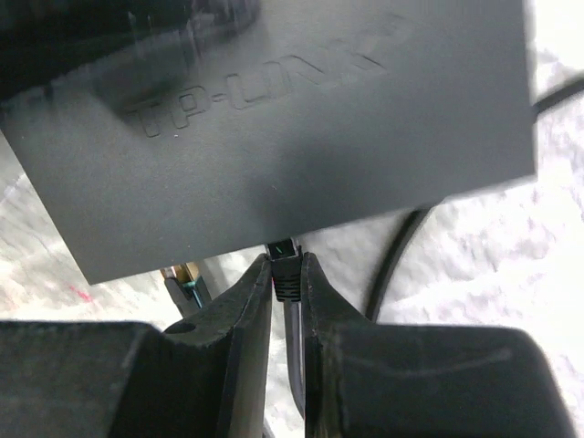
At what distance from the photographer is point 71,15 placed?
9.8 cm

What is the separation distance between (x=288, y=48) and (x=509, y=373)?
100 millimetres

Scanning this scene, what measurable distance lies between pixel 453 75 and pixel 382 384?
0.344ft

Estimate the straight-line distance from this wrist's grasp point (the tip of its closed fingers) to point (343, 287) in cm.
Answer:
3.1

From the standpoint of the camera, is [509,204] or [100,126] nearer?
[100,126]

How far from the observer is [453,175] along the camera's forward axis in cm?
12.0

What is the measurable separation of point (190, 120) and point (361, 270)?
0.09 metres

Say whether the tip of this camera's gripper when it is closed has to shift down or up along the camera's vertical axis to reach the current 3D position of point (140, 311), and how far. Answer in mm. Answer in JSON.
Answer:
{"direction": "down", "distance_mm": 25}

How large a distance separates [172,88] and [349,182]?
62mm

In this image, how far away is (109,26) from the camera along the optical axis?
0.10 meters

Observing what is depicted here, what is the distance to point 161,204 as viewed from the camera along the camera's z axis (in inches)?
4.60

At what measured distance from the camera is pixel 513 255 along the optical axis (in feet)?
0.51

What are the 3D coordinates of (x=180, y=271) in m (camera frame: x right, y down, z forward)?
(-0.049, 0.022, 0.148)

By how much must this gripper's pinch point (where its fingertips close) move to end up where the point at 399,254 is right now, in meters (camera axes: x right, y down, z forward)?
(0.049, -0.002, 0.006)

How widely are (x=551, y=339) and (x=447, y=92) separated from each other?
136 millimetres

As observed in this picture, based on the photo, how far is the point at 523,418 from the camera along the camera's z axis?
0.03 m

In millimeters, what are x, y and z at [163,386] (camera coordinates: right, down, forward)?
(-16, 20, 42)

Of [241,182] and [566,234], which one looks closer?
[241,182]

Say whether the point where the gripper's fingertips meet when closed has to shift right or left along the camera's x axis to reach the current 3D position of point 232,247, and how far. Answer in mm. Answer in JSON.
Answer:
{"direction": "left", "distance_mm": 18}

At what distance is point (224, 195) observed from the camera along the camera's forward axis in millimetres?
117

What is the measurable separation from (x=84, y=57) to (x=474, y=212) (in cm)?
14.9

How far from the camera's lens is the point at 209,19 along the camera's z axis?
10.2cm

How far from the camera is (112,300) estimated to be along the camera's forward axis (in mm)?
163

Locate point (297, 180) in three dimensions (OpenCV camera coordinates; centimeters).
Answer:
(0.0, -1.2, 12.0)

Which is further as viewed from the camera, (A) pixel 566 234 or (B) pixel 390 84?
(A) pixel 566 234
